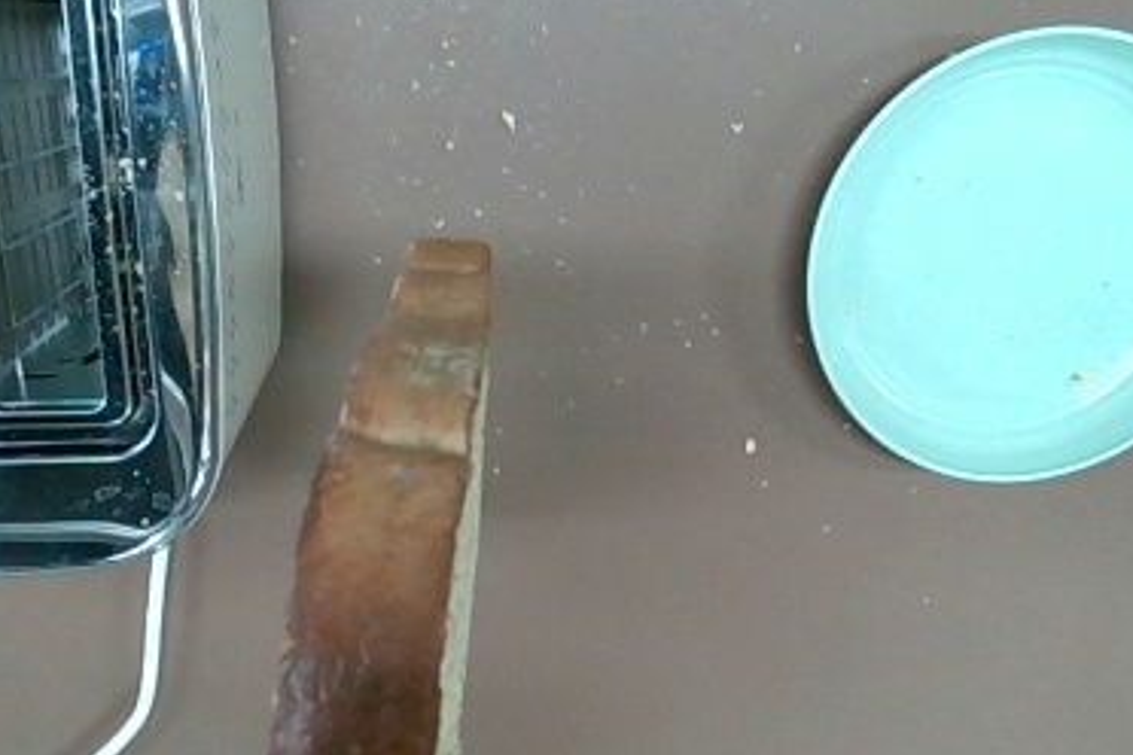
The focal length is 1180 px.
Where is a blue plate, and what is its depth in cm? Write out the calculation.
Pixel: (1043, 232)
Edges: (1037, 31), (1037, 476)
Apparent span = 476 - 31 = 445 px
Actual span ≈ 19.9 cm
Depth = focal length · actual span / apparent span = 1180 · 19.9 / 445 = 52.8 cm
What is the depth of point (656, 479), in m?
0.55
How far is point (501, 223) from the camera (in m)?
0.52
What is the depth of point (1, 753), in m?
0.59
